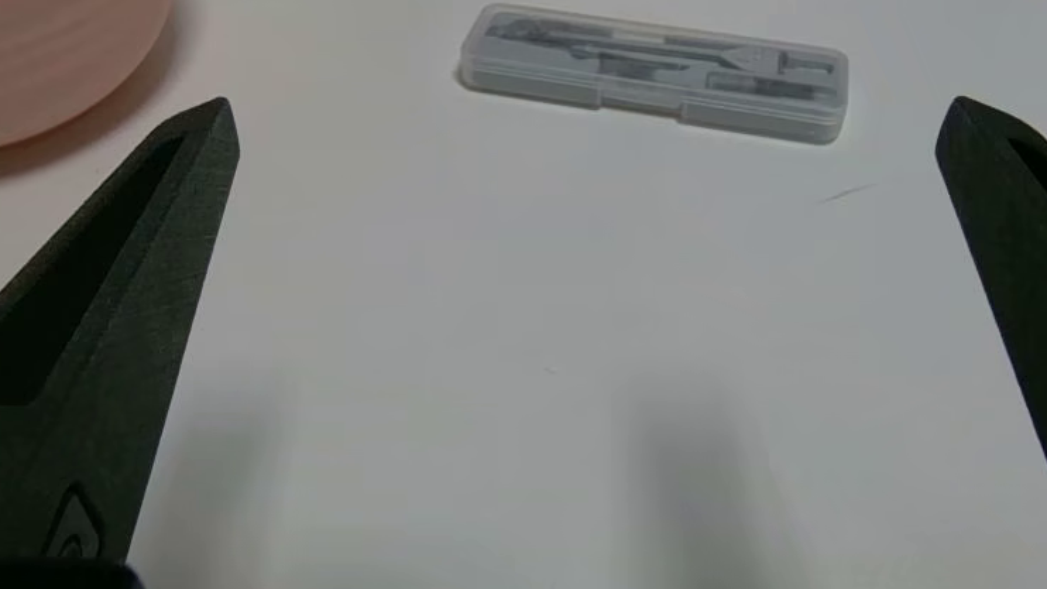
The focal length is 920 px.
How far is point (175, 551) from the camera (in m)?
0.197
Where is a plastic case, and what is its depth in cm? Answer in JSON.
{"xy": [654, 74], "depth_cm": 30.5}
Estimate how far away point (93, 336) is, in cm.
7.9
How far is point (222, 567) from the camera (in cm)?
19.5
